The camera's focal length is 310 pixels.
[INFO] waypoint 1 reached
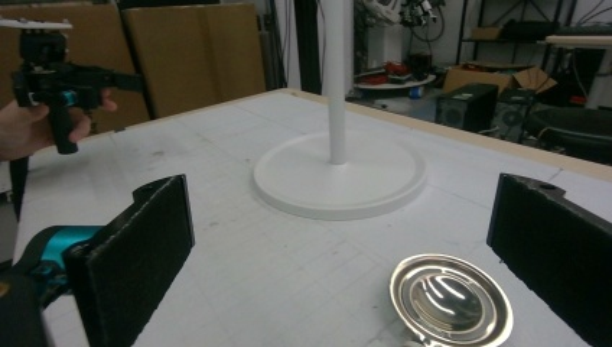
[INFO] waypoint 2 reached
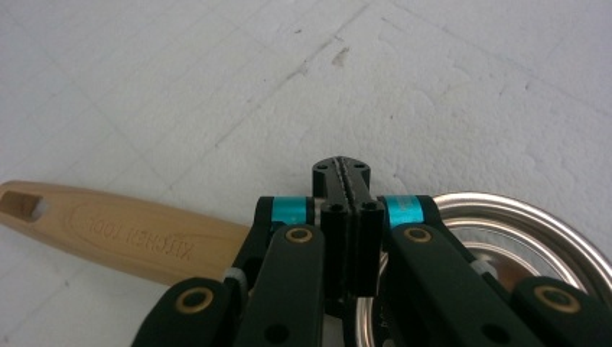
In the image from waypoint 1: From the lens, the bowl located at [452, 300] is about 20.4 cm away.
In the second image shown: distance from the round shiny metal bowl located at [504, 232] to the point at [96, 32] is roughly 19.6 cm
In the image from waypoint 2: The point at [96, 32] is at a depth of 15.6 cm.
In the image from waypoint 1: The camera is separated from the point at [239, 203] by 34.3 cm.
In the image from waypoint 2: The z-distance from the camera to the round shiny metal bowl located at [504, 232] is 9.0 cm.
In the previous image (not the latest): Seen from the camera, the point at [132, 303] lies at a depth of 6.1 cm.
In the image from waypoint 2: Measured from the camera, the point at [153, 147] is 12.7 cm away.
